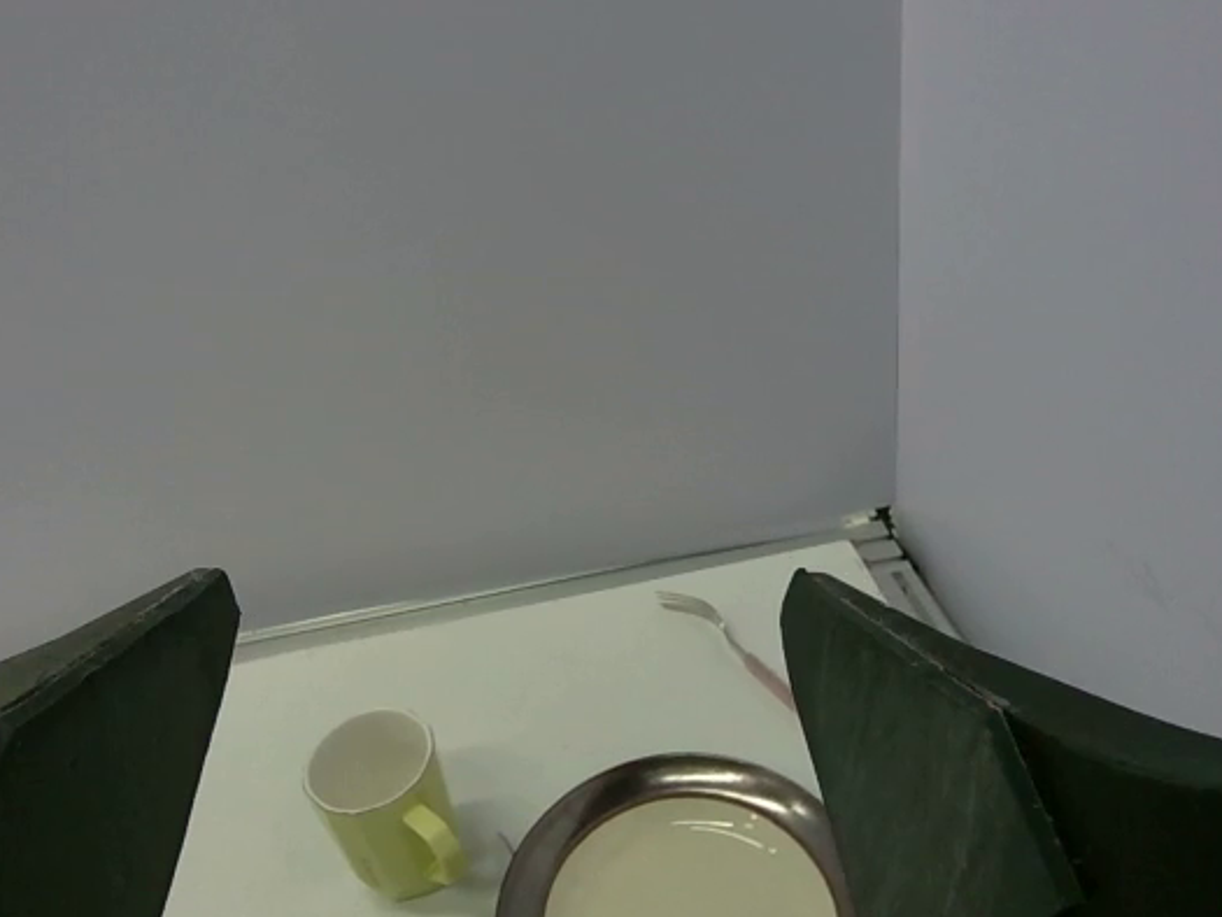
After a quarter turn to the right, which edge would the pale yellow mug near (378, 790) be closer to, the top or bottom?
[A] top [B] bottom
[A]
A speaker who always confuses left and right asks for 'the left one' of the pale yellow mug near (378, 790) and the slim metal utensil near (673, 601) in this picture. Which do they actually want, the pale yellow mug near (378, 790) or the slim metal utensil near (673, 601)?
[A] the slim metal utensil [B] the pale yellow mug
[A]
